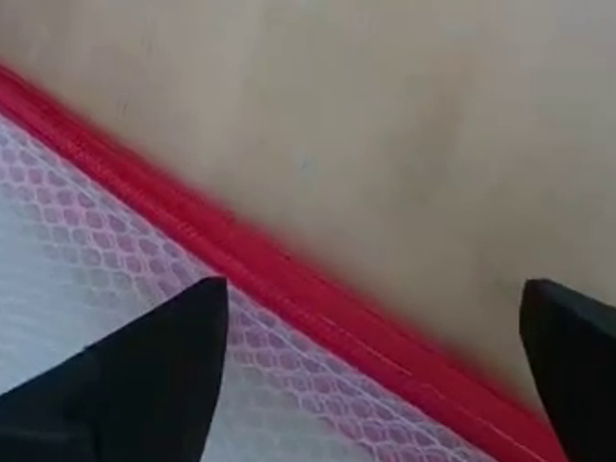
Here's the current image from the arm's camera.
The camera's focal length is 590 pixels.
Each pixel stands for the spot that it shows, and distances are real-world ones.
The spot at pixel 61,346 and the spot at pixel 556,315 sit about 106 mm from each other.
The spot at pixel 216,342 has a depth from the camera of 99 mm.
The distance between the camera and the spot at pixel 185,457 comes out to 84 mm.
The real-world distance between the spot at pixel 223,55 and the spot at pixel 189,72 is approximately 9 mm.
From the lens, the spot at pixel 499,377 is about 123 mm away.
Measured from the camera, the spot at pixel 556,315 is 87 mm away.
